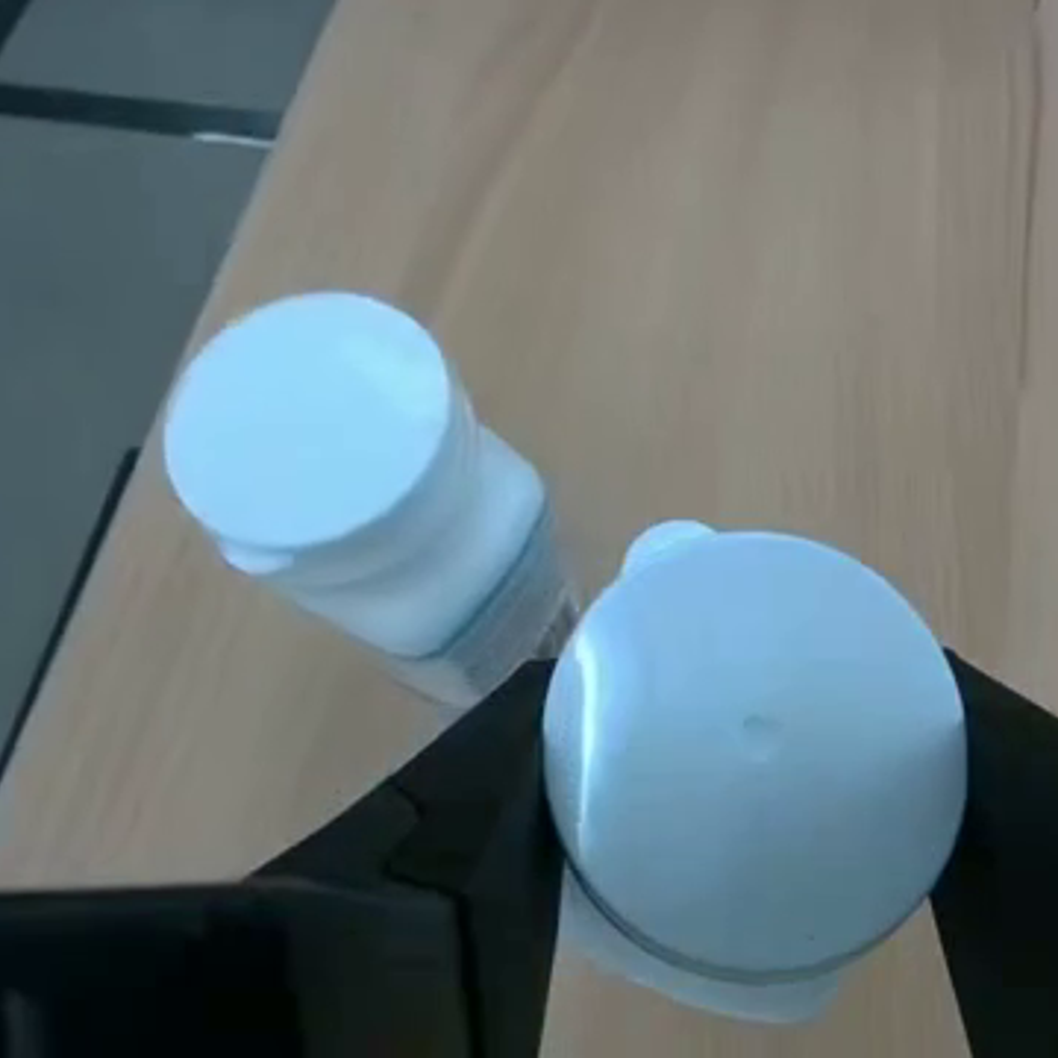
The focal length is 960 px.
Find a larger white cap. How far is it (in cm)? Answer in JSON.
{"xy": [753, 724], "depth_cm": 8.9}
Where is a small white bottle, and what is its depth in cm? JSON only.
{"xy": [348, 483], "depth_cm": 11.4}
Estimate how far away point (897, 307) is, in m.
0.223
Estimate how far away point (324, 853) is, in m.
0.063
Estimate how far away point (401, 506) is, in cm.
11.4
